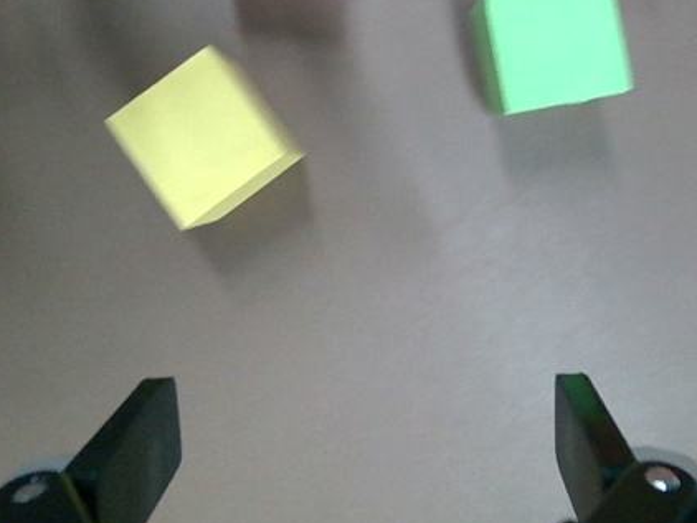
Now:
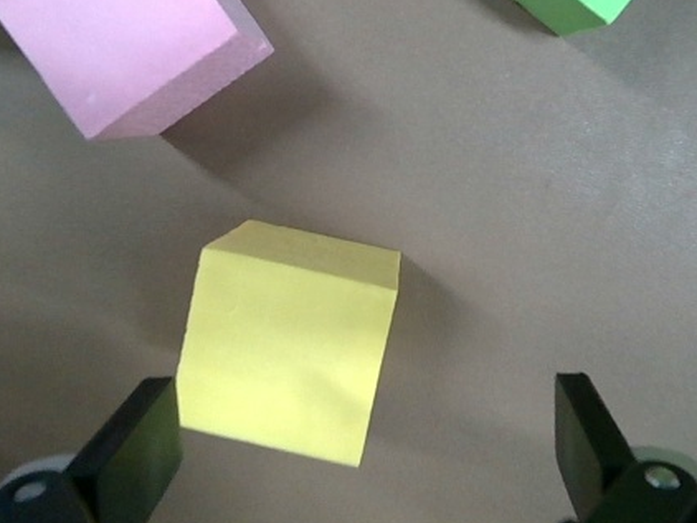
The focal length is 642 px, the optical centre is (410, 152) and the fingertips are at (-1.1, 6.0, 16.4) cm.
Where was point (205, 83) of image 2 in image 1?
out of view
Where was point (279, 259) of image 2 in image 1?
[237, 90]
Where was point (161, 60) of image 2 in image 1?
out of view
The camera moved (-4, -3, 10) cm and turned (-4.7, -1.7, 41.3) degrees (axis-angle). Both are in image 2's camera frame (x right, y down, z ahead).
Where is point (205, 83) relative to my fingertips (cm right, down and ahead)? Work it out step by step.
Match in image 1: out of view, so can't triangulate
Depth by eye ≈ 23.0 cm
Right of the camera = (x - centre x) · depth / focal length = (205 - 410) · 23.0 / 642 = -7.3 cm
Down from the camera = (y - centre y) · depth / focal length = (83 - 152) · 23.0 / 642 = -2.5 cm
From the fingertips = (right, down, depth) - fingertips = (-7.3, -2.5, 23.0) - (-1.1, 6.0, 16.4) = (-6.2, -8.5, 6.6) cm
Between the fingers? no
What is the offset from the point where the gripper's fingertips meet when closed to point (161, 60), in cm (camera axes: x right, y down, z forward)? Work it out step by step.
Match in image 1: out of view, so can't triangulate
Depth by eye ≈ 19.8 cm
Right of the camera = (x - centre x) · depth / focal length = (161 - 410) · 19.8 / 642 = -7.7 cm
Down from the camera = (y - centre y) · depth / focal length = (60 - 152) · 19.8 / 642 = -2.8 cm
From the fingertips = (right, down, depth) - fingertips = (-7.7, -2.8, 19.8) - (-1.1, 6.0, 16.4) = (-6.6, -8.8, 3.4) cm
Between the fingers? no
